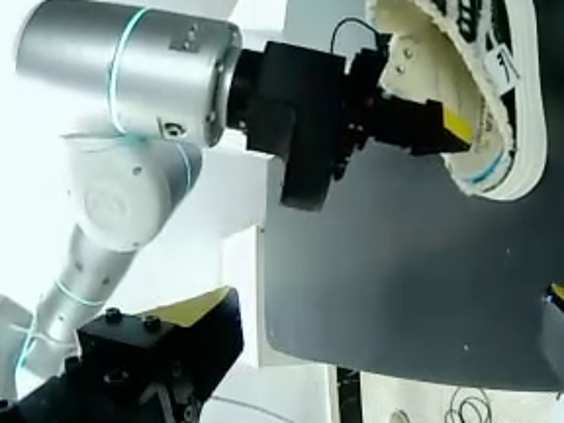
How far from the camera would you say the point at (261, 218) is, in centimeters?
174.8 cm

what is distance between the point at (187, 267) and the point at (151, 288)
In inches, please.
6.7 in

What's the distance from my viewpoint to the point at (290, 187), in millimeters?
266 mm

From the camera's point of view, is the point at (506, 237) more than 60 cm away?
no

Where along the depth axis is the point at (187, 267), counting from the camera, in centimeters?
161.2 cm

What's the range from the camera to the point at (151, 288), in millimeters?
1547 mm

